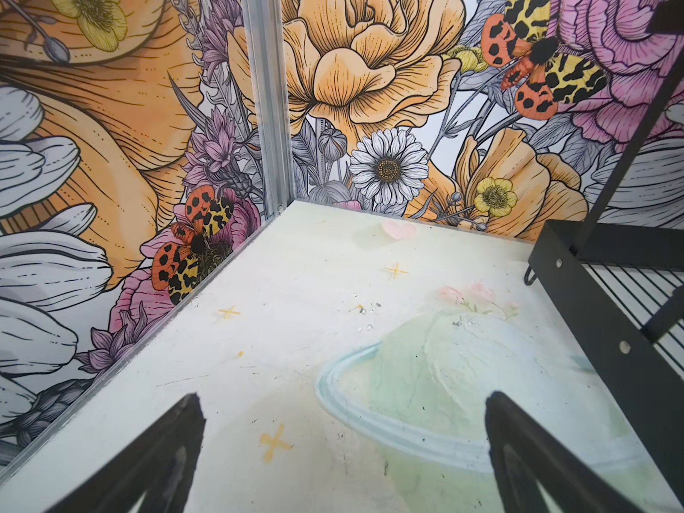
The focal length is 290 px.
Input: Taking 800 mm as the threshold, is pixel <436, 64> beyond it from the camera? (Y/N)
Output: N
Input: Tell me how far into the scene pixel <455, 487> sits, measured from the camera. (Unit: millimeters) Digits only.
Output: 190
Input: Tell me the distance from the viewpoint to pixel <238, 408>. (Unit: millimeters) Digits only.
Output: 226
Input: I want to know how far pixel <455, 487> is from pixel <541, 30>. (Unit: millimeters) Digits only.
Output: 436
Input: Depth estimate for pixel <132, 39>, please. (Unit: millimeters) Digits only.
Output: 258
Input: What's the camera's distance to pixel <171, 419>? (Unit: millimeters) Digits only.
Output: 80
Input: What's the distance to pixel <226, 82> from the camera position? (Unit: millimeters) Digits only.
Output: 376
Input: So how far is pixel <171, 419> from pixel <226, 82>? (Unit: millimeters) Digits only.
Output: 406
